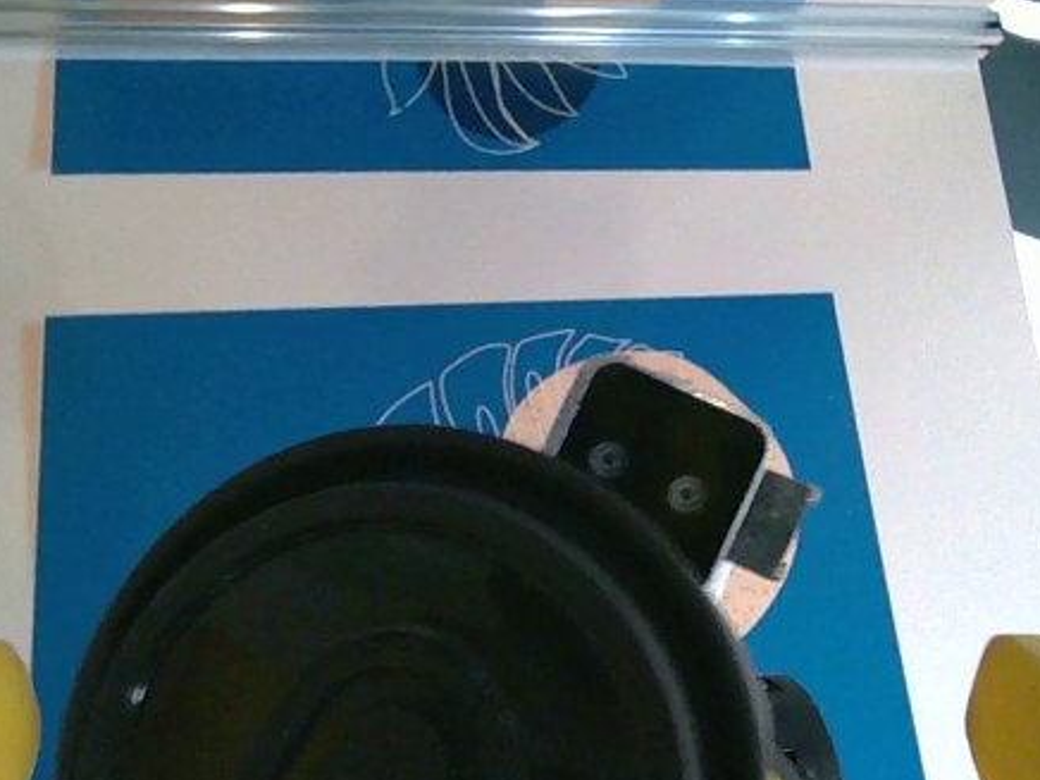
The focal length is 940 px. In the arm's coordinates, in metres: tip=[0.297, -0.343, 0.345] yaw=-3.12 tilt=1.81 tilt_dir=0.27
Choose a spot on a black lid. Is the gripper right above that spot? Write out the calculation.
Black lid: at (411, 673)
Going straight down, the gripper lands at: (498, 686)
Gap right in the image ≈ -0.008 m
Gap up in the image ≈ 0.002 m
Image right, in the arm's axes = (cos(yaw), sin(yaw)) = (cos(-3.12), sin(-3.12)) = (-1.000, -0.022)
Image up, in the arm's axes = (-sin(yaw), cos(yaw)) = (0.022, -1.000)
Move = gap right · image right + gap up · image up = -0.008 · (-1.000, -0.022) + 0.002 · (0.022, -1.000) = (0.008, -0.002) m
New position = tip + move = (0.297, -0.343) + (0.008, -0.002) = (0.305, -0.345) m
Distance to move = √(0.008² + (-0.002)²) = 0.008 m
Lined up (within 0.02 m)? 0.008 < 0.02, so yes
